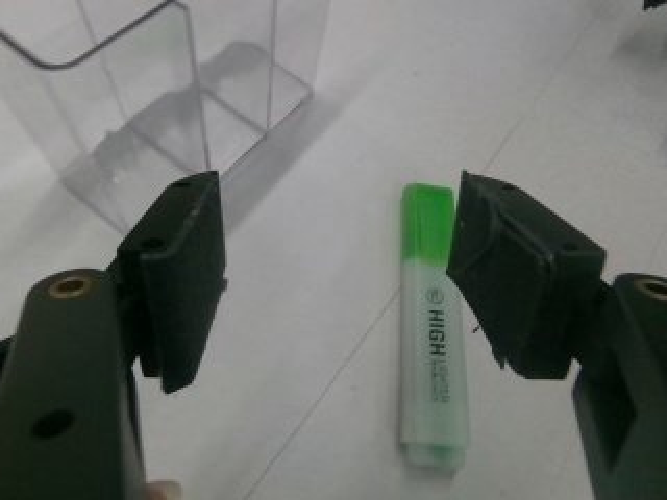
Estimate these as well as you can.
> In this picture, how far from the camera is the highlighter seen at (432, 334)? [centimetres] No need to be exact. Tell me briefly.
Relative to the camera, the highlighter seen at (432, 334) sits at a depth of 18 cm.
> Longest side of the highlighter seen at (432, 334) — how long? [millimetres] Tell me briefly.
Taking its longest dimension, the highlighter seen at (432, 334) measures about 119 mm.
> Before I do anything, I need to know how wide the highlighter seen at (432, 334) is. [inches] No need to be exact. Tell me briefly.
The width of the highlighter seen at (432, 334) is 1 in.
